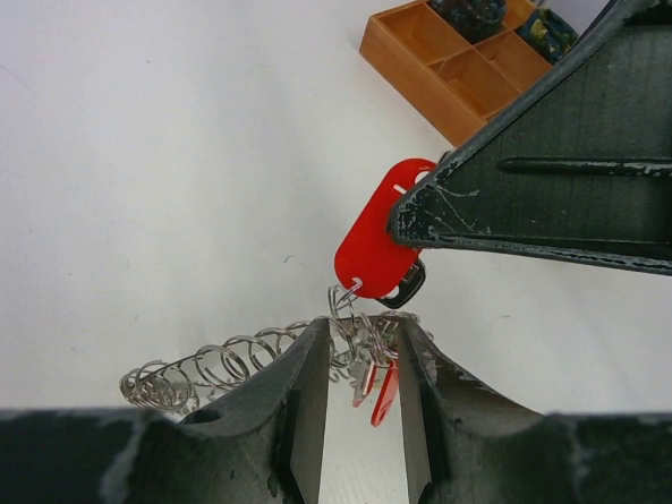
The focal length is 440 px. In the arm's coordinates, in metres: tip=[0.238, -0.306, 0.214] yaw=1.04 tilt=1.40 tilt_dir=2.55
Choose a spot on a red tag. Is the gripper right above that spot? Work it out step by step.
Red tag: at (368, 257)
Spot straight below the gripper: (362, 328)
Offset right in the image ≈ -0.005 m
Offset up in the image ≈ 0.013 m
Image right, in the arm's axes = (cos(yaw), sin(yaw)) = (cos(1.04), sin(1.04)) = (0.506, 0.862)
Image up, in the arm's axes = (-sin(yaw), cos(yaw)) = (-0.862, 0.506)
Move = offset right × image right + offset up × image up = -0.005 × (0.506, 0.862) + 0.013 × (-0.862, 0.506) = (-0.014, 0.002) m
New position = tip + move = (0.238, -0.306) + (-0.014, 0.002) = (0.224, -0.304) m
Length of the move = √((-0.014)² + 0.002²) = 0.014 m
Lined up (within 0.02 m)? 0.014 < 0.02, so yes
